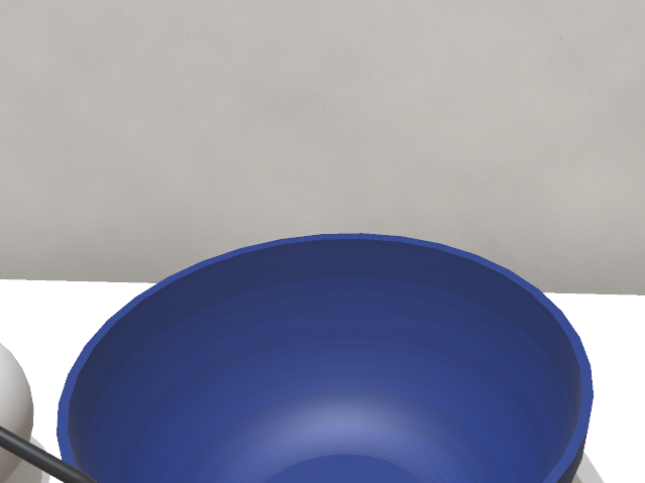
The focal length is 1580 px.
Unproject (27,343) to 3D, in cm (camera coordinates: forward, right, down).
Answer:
(54.6, -10.1, 3.5)

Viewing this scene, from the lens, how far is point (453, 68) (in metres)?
0.500

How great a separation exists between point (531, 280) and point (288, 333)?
0.098 metres

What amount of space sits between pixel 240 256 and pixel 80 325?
3.72 inches

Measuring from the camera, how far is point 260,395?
490 millimetres

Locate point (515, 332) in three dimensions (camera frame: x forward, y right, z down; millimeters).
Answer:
(464, 57, 27)

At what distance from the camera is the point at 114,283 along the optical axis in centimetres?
57.1

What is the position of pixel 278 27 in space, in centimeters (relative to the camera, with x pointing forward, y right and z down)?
(50.2, -1.4, -6.8)

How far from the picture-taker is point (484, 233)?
535mm

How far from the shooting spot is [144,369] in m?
0.470

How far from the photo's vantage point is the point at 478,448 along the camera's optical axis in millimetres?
467

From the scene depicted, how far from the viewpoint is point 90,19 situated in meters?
0.510

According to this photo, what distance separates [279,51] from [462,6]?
0.202 feet

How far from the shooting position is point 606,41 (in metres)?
0.487

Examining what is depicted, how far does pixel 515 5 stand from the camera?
0.484m

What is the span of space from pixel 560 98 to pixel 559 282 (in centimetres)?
7.3
